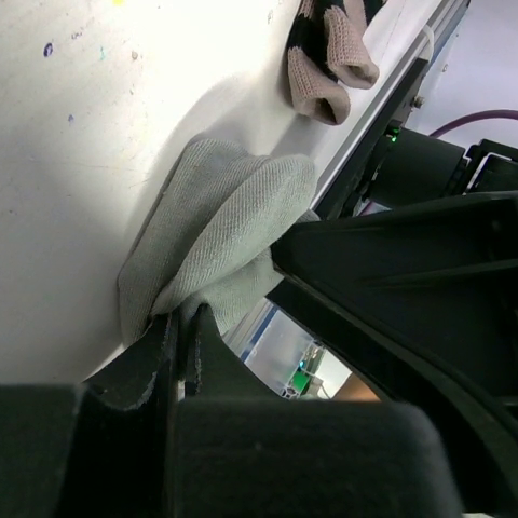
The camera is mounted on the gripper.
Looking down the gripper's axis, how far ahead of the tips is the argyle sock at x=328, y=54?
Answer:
That'd be 60 millimetres.
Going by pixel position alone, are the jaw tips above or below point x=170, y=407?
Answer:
In the image, the jaw tips are above point x=170, y=407.
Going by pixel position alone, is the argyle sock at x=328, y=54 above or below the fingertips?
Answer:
The argyle sock at x=328, y=54 appears above the fingertips in the 2D image.
